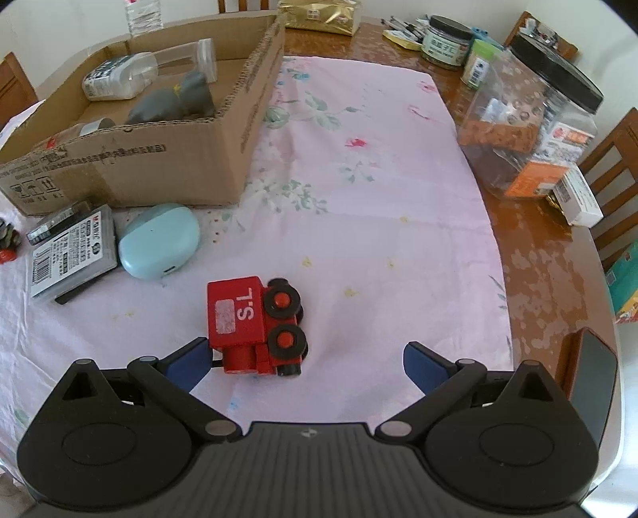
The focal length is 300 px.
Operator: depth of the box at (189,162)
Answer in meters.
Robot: 0.156 m
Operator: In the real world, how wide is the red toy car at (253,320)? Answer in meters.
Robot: 0.045 m
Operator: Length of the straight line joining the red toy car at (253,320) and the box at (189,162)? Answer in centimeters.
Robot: 9.9 cm
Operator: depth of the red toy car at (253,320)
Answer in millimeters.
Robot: 141 mm
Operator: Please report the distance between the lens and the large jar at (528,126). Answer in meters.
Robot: 0.180 m
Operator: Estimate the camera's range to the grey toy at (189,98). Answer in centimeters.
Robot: 18.2 cm
